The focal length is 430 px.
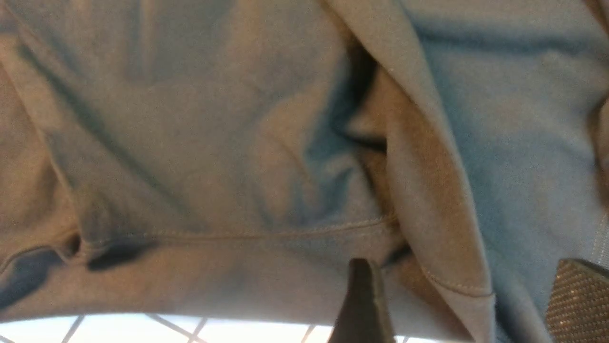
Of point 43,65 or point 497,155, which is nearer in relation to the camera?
point 43,65

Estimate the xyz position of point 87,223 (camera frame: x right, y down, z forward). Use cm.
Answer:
(-9.7, 1.9, 18.7)

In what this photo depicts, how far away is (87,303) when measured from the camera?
193mm

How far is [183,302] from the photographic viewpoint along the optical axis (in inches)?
7.96

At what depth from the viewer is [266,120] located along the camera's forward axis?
20.5 centimetres

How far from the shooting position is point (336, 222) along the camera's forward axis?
215mm

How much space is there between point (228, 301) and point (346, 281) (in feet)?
0.192

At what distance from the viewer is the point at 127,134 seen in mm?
194

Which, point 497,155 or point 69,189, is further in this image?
point 497,155

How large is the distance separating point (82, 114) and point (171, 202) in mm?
53

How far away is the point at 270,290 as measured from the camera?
0.211 m

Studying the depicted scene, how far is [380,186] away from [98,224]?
132 millimetres

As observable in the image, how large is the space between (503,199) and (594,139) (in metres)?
0.063

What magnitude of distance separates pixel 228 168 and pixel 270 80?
0.150 feet

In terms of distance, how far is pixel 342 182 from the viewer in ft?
0.703

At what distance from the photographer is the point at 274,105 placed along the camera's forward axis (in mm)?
205

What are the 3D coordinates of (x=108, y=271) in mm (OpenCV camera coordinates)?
(-92, 41, 196)

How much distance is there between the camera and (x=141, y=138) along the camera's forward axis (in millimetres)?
195

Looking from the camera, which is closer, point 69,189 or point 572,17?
point 69,189

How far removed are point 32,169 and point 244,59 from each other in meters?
0.104

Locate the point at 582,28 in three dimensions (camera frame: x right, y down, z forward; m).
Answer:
(0.145, -0.081, 0.232)
